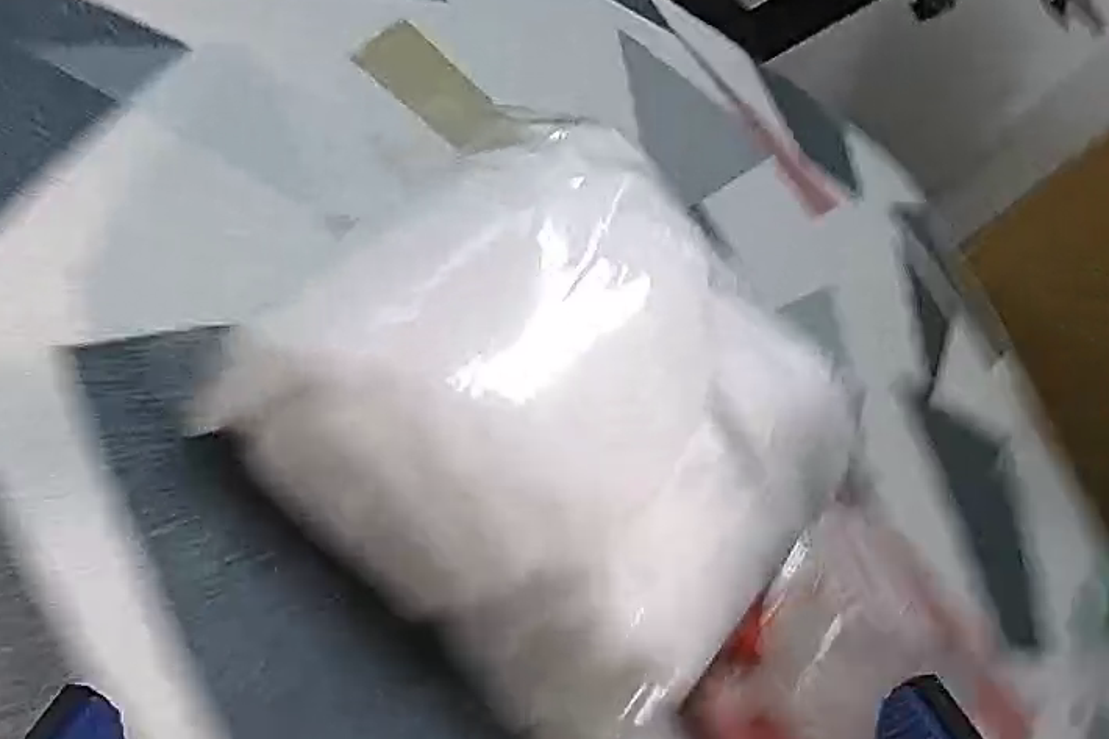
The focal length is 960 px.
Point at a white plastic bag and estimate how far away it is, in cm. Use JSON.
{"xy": [549, 425], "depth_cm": 16.3}
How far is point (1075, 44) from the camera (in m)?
1.017
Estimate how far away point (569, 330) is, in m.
0.168
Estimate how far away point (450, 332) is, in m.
0.163
